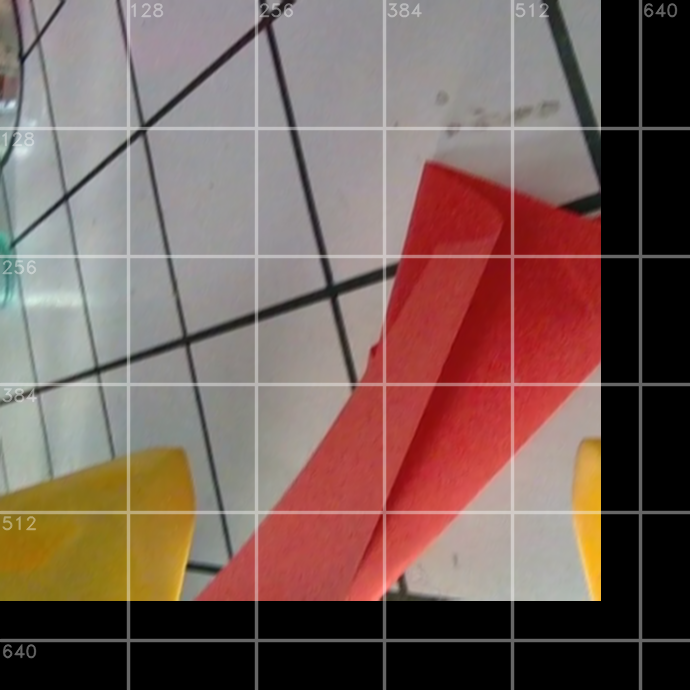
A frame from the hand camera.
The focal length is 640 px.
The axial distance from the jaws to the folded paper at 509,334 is 5.7 cm.
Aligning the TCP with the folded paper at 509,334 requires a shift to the right.
